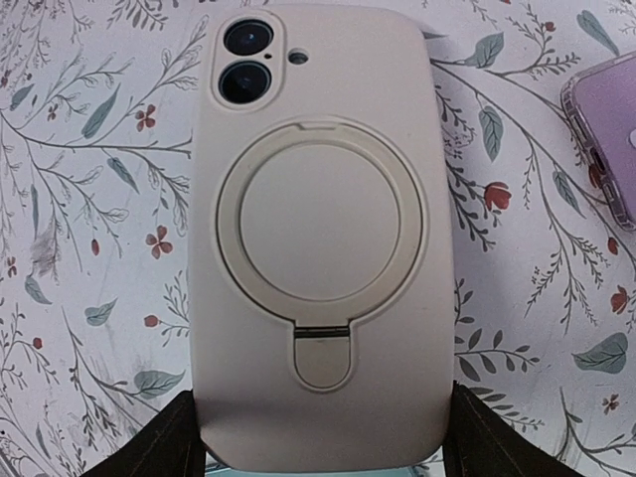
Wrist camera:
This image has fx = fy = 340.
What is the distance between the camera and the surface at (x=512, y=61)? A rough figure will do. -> 12 cm.
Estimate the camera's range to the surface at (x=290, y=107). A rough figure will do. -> 9 cm.
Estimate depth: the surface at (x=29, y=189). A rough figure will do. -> 16 cm.
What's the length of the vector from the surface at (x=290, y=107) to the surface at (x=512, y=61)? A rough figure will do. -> 11 cm.
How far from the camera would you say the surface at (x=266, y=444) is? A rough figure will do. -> 8 cm.
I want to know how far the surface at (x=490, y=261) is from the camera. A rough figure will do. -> 12 cm.
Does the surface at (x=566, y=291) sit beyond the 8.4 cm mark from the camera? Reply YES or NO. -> YES.
